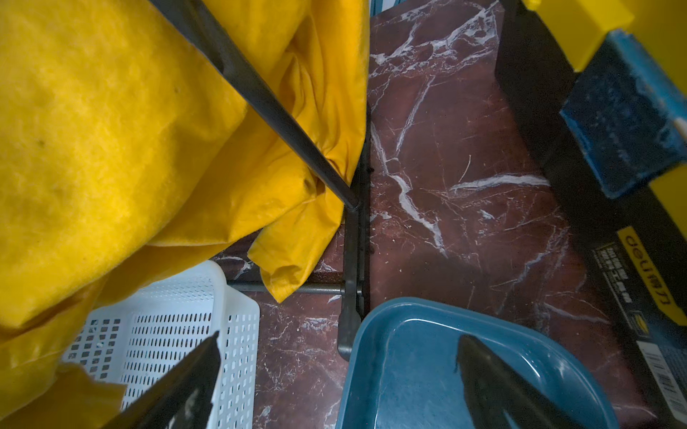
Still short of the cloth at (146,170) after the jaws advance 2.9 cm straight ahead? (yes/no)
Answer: Yes.
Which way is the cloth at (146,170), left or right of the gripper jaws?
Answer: Left.
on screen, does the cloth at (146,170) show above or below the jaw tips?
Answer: Above.
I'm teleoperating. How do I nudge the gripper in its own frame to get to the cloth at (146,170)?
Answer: Left 9.0 cm / up 5.3 cm / forward 4.5 cm.
